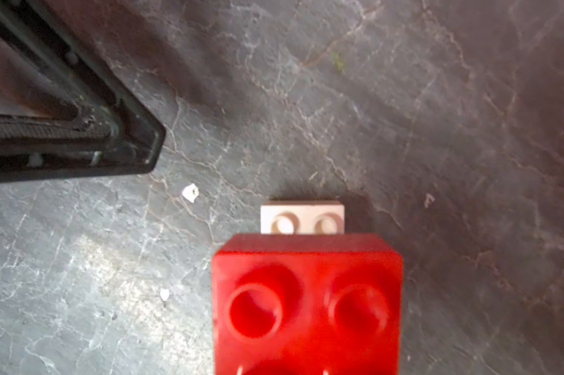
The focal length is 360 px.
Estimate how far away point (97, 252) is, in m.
0.16
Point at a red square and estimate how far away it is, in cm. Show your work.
Location: (307, 295)
Endpoints: (215, 340), (399, 341)
Apparent size = √((399 − 215)² + (341 − 340)²) = 184 px
Physical size ≈ 3.1 cm
Depth = focal length × physical size / apparent size = 360 × 3.1 / 184 = 6.1 cm
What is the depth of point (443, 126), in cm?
15.7
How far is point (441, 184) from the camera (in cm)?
15.8
